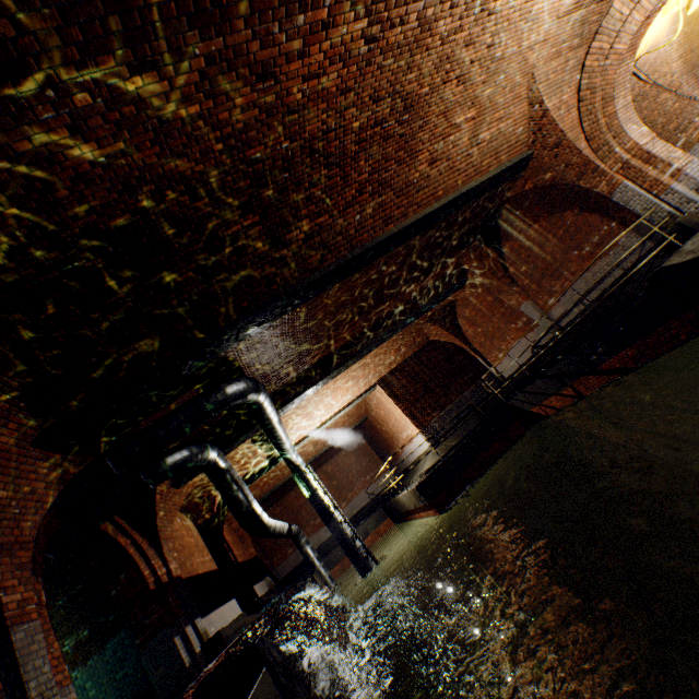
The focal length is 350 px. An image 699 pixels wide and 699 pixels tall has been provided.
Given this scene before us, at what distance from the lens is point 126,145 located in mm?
3572

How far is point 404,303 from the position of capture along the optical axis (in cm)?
1183

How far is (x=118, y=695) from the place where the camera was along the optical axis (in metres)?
7.62

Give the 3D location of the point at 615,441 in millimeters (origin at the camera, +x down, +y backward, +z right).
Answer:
(2802, -10609, 8073)

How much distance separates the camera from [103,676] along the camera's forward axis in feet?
25.4

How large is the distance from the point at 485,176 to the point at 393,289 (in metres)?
3.85

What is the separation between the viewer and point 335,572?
1947 cm

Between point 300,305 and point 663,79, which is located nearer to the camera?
point 300,305

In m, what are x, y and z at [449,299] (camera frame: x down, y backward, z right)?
(-2.09, -14.66, 4.19)

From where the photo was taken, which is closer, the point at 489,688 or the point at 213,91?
the point at 213,91

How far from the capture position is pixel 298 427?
14.6m

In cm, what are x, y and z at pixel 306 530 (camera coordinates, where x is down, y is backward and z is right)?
(1157, -2238, -276)

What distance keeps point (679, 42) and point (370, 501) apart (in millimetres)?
24457

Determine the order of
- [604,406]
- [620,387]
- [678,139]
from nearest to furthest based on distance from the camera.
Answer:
1. [620,387]
2. [604,406]
3. [678,139]

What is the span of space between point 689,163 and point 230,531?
2097 cm

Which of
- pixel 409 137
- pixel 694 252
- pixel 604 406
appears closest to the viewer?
pixel 409 137

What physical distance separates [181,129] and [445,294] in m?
10.7

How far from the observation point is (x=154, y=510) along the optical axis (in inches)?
350

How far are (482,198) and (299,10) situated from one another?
7.39 metres

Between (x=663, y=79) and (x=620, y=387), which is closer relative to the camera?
(x=620, y=387)

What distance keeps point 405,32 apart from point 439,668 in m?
17.4

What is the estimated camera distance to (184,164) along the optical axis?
13.5ft

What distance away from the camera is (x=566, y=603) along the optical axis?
988cm
